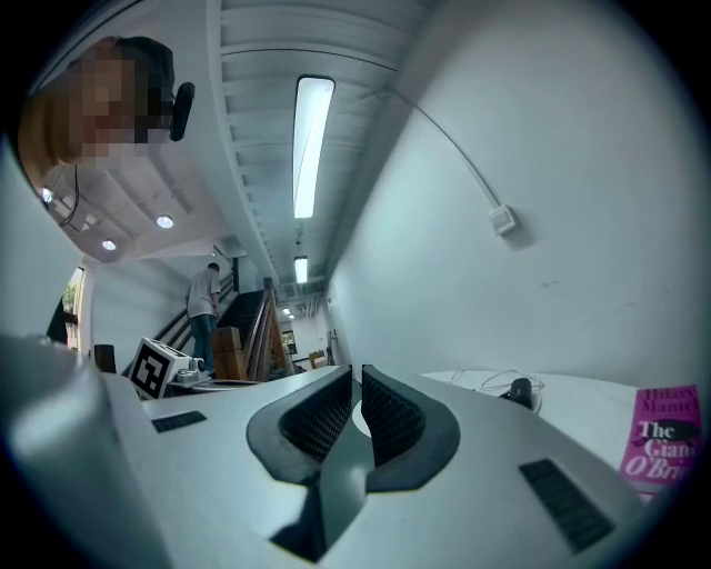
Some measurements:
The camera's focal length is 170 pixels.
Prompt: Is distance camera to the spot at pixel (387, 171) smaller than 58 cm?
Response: Nope.

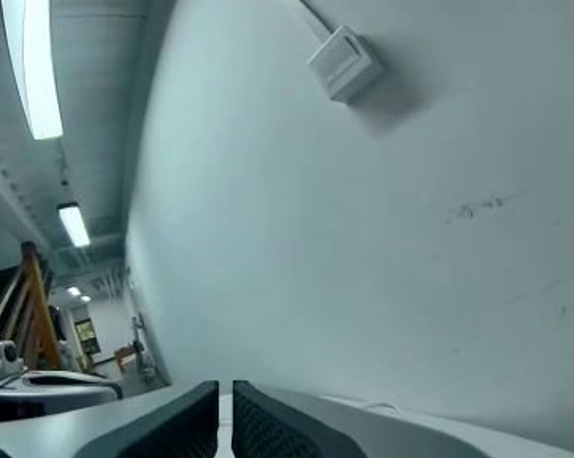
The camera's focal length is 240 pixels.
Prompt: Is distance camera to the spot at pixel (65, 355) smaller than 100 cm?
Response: Nope.

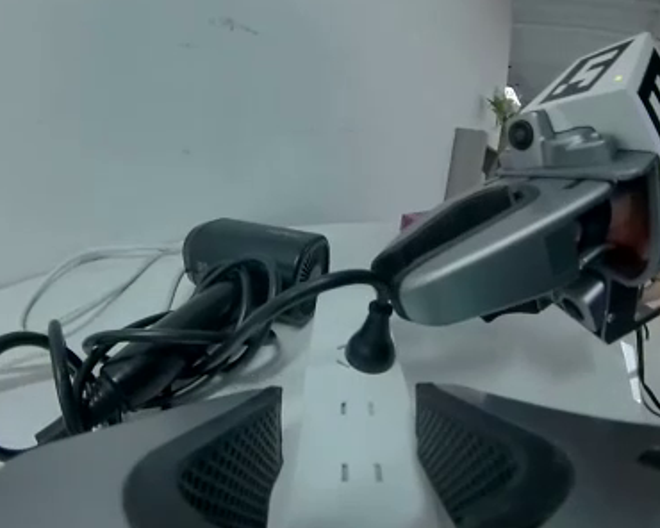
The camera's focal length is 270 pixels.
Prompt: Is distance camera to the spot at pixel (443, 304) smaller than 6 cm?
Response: Nope.

